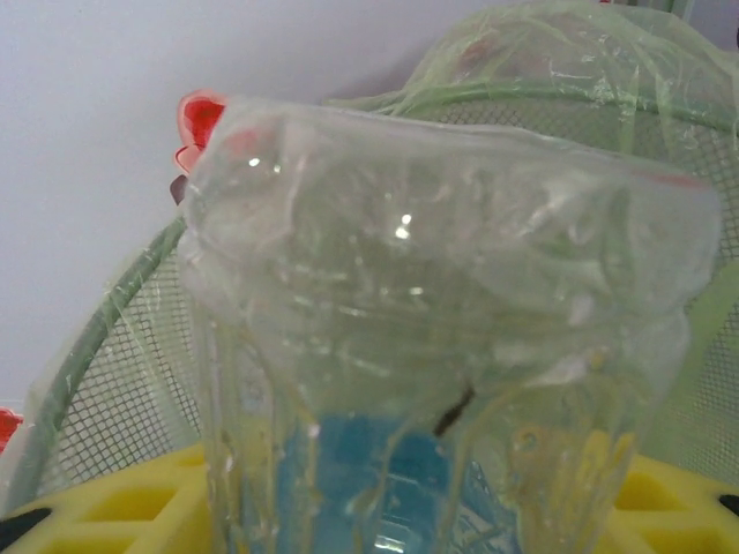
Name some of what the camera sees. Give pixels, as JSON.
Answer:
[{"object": "clear blue-labelled bottle", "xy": [440, 347]}]

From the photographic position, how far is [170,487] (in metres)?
0.071

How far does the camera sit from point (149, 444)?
16.5cm

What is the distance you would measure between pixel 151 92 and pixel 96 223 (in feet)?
0.310

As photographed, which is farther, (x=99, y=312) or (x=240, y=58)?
(x=240, y=58)

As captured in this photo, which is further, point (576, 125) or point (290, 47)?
point (290, 47)

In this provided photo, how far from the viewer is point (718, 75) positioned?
132mm

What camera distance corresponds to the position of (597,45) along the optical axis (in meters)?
0.148

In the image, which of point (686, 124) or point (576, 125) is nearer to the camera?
point (686, 124)

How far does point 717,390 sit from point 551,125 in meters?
0.128

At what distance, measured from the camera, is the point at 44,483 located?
13.7 cm

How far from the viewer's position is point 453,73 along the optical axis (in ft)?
0.549

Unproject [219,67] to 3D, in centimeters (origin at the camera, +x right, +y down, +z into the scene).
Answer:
(-8.1, -11.2, 23.8)

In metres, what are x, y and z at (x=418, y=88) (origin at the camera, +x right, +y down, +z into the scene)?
(0.018, -0.073, 0.173)

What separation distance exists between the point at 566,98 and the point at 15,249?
0.311m

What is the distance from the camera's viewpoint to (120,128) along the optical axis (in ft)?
0.796

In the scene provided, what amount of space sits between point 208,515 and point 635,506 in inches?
2.58

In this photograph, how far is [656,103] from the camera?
0.143 metres
